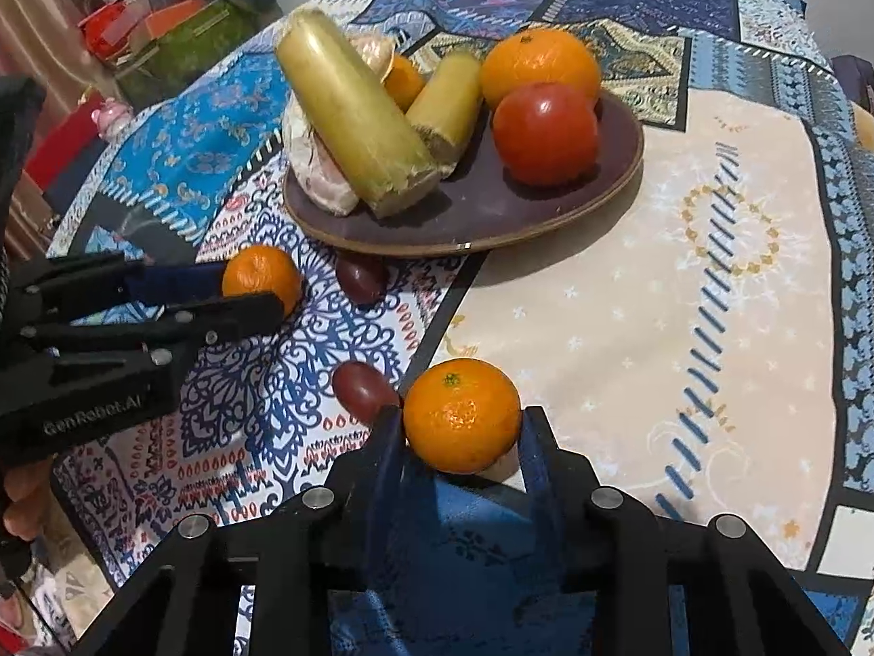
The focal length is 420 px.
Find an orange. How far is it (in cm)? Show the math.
Position in the image: (463, 408)
Edges: (403, 416), (520, 416)
Size in the image = 520 − 403 = 117 px
True size ≈ 3.2 cm
Depth = focal length × true size ÷ size in the image = 420 × 3.2 ÷ 117 = 11.5 cm
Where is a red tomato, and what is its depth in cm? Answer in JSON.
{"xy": [543, 124], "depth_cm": 15.6}
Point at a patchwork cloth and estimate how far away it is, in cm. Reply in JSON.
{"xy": [753, 338], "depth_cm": 14.0}
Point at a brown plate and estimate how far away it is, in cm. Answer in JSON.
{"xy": [478, 210], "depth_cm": 18.5}
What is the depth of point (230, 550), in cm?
6.3
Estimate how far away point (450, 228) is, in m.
0.175
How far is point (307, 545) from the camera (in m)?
0.064
